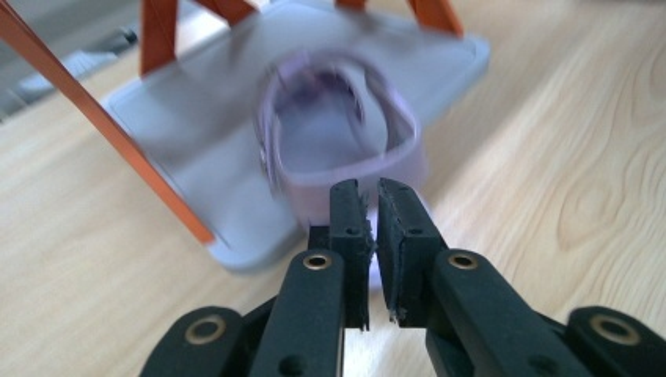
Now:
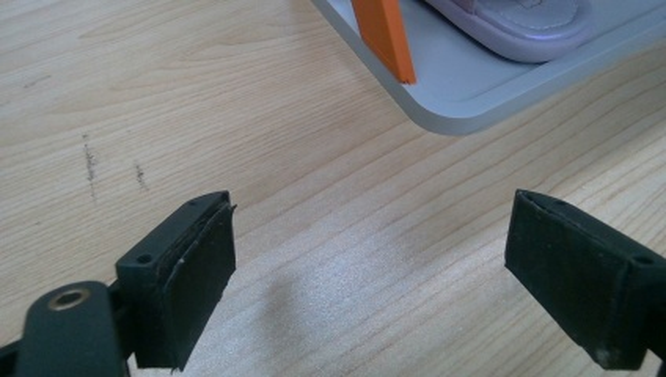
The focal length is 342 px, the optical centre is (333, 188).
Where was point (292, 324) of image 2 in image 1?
out of view
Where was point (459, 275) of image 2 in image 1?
out of view
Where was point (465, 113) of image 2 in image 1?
[250, 256]
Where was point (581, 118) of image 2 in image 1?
hidden
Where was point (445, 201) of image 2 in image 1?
hidden
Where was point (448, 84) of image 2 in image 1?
[241, 231]
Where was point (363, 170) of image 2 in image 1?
hidden
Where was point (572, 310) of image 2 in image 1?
on the gripper
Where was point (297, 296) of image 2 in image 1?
out of view
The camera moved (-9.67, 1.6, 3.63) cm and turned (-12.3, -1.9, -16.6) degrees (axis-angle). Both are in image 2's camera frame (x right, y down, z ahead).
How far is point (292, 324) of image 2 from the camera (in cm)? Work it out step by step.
Same point in image 1: out of view, so can't triangulate
Estimated depth ≈ 12.1 cm
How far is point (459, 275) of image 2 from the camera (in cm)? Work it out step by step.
Same point in image 1: out of view, so can't triangulate
Estimated depth ≈ 12.5 cm
